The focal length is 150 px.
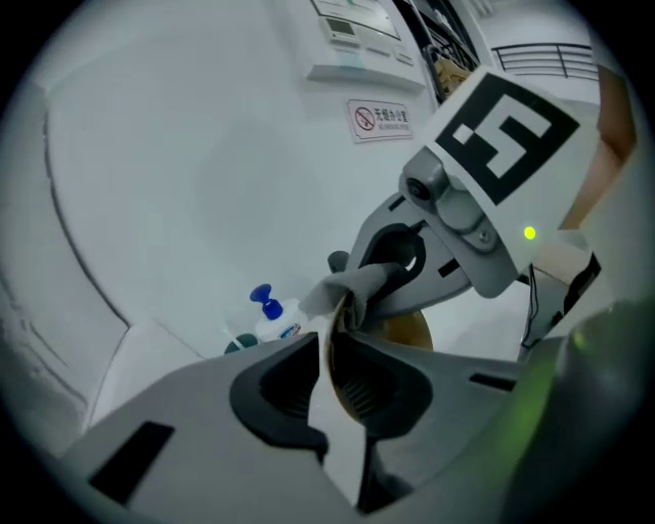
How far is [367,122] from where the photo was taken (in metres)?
0.312

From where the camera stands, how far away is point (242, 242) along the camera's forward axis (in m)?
0.283

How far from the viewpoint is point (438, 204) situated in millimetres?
72

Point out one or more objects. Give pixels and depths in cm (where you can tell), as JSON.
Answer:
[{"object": "cloth", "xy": [353, 288], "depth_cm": 9.7}, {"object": "no-smoking sign", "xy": [381, 120], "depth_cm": 32.5}, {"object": "brown bowl", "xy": [408, 331]}]

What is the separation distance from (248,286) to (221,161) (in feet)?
0.834

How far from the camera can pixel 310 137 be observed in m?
0.274

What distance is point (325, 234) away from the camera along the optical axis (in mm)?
364

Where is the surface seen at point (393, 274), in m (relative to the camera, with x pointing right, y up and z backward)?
(0.054, -0.012, -0.117)

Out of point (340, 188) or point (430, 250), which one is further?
point (340, 188)

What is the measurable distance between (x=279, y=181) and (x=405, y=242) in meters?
0.263

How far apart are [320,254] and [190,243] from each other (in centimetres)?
27.8

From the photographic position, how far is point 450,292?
0.075 metres

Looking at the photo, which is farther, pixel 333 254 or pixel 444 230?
pixel 333 254

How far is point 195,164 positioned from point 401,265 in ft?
1.154

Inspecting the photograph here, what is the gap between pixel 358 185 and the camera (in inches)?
14.26

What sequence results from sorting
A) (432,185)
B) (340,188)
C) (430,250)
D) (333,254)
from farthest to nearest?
(340,188), (333,254), (430,250), (432,185)

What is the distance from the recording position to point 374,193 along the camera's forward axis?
39.0cm

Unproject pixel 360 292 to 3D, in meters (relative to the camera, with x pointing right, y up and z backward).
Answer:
(0.023, -0.021, -0.099)
